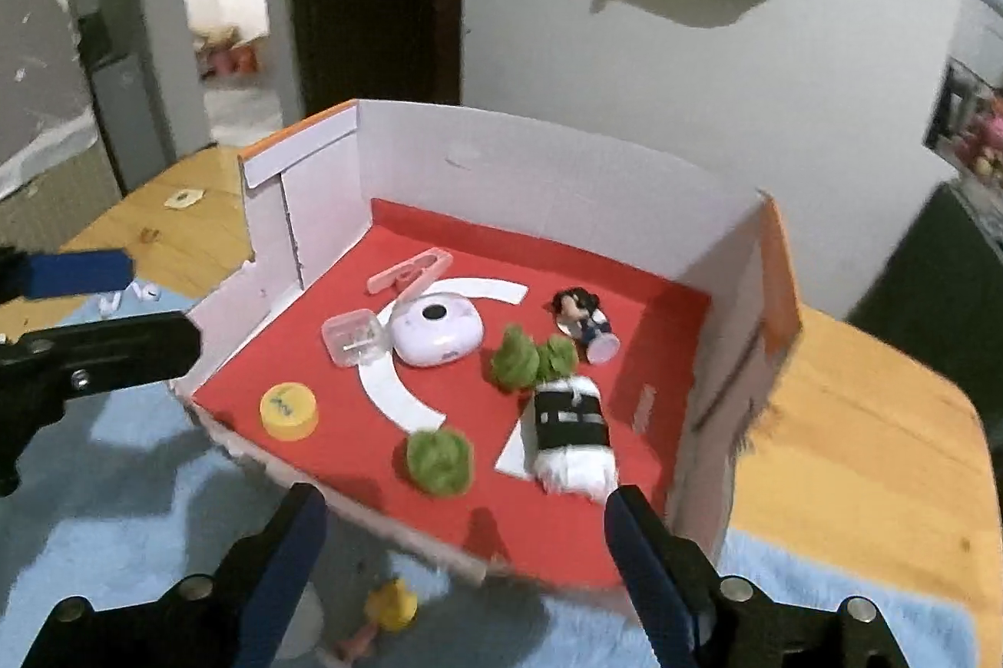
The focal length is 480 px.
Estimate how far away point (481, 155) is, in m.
0.263
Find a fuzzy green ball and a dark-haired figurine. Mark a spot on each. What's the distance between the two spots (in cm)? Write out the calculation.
Fuzzy green ball: at (438, 459), depth ~ 18.8 cm
Dark-haired figurine: at (579, 313), depth ~ 25.1 cm
Gap across the image ~ 9.9 cm
Depth gap = 25.1 - 18.8 = 6.3 cm
Total distance = sqrt(gap across the image**2 + depth gap**2) = sqrt(9.9**2 + 6.3**2) = 11.7 cm
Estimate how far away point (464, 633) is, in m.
0.163
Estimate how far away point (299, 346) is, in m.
0.258
